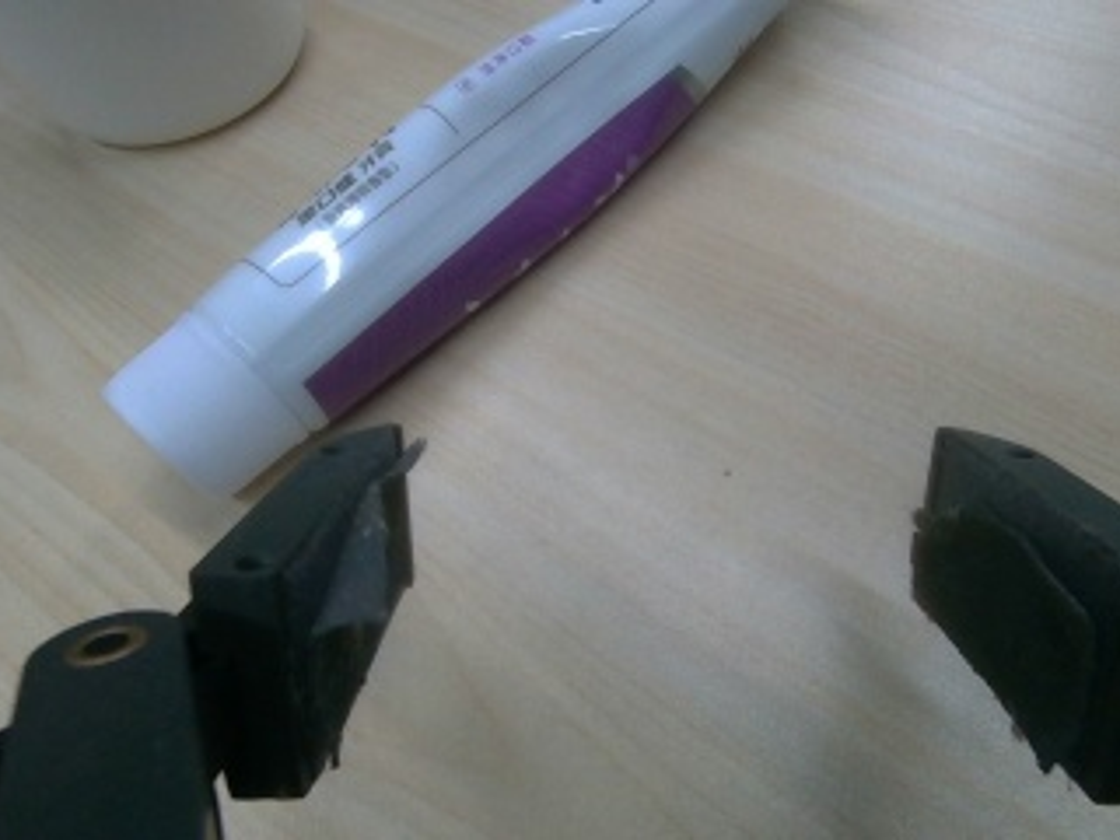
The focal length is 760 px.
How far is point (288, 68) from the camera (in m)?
0.200
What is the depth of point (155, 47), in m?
0.173
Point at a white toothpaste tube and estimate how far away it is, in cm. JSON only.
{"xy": [509, 155], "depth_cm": 14.6}
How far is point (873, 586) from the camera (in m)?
0.125
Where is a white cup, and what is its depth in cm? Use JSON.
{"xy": [145, 71], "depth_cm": 17.5}
